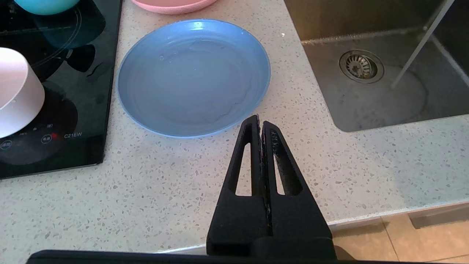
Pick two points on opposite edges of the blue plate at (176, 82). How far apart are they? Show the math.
Physical span ≈ 21.2 cm
Edges: (119, 98), (268, 59)
Span in the image = sqrt((268 - 119)^2 + (98 - 59)^2) = 154 px
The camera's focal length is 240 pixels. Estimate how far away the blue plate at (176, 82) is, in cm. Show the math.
Distance from the camera = focal length * physical span / span in the image = 240 * 21.2 / 154 = 33.0 cm
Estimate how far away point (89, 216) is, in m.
0.267
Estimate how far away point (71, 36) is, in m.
0.407
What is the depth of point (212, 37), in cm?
38.8
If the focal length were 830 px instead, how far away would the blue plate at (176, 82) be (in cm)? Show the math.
Distance from the camera = focal length * physical span / span in the image = 830 * 21.2 / 154 = 114.3 cm
